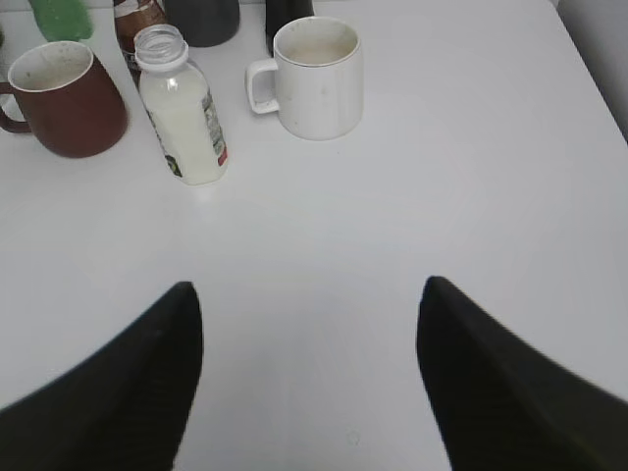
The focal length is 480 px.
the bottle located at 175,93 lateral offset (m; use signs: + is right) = -0.099
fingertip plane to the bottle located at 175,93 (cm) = 28.1
